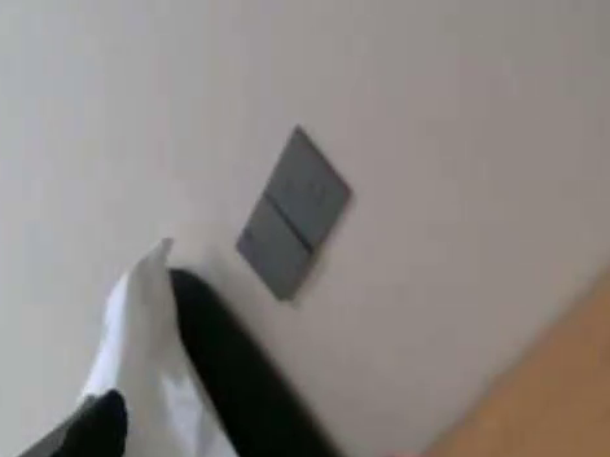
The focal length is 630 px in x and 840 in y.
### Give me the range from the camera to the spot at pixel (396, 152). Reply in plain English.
Roughly 27.6 in.

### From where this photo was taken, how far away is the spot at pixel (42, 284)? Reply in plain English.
The spot at pixel (42, 284) sits about 44.8 in away.

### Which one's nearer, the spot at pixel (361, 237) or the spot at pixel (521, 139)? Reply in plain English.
It's the spot at pixel (521, 139).

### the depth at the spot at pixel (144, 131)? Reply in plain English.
Looks like 35.1 in.

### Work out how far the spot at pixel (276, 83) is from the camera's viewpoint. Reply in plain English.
29.7 in from the camera.

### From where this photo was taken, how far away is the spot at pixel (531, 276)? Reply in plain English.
The spot at pixel (531, 276) sits about 25.9 in away.

